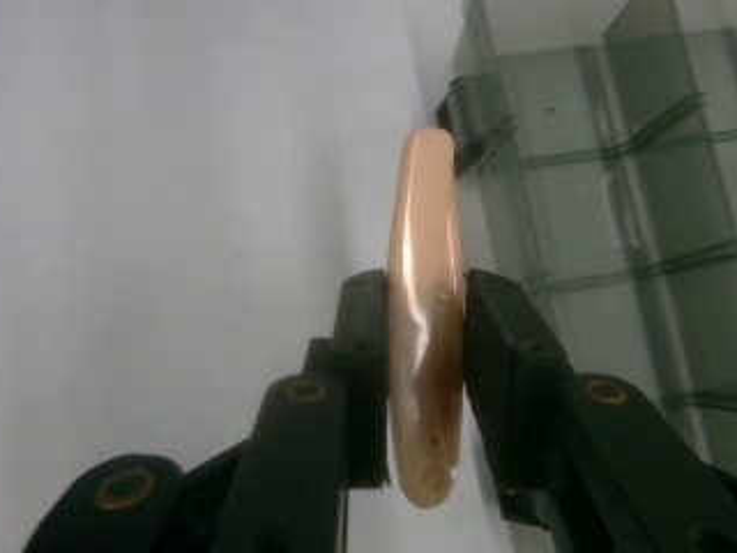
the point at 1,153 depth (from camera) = 7.0 inches
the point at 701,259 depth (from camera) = 6.3 inches
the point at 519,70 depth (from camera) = 7.6 inches
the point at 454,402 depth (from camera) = 3.6 inches
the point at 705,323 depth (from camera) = 6.4 inches
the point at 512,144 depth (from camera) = 5.7 inches
